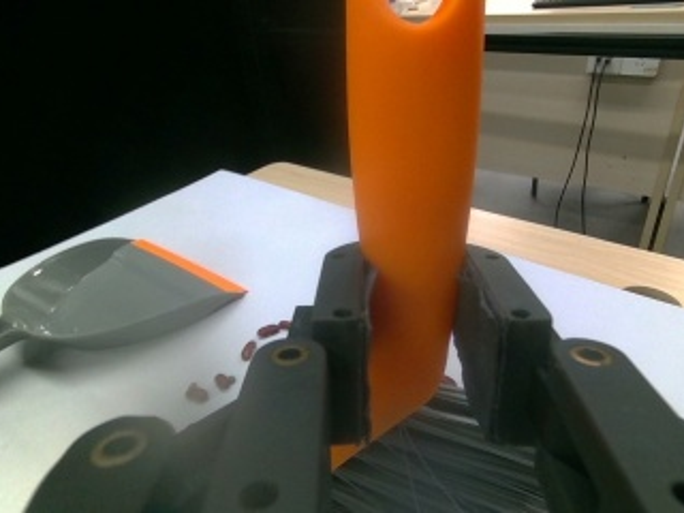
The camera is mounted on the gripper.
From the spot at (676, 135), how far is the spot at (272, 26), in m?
1.089 m

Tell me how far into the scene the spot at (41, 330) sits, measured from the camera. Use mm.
375 mm

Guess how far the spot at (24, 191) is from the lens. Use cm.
86.5 cm

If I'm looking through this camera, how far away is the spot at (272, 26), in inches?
46.0 in

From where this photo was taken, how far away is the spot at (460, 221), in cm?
9.0 cm

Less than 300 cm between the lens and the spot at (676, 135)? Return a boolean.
true

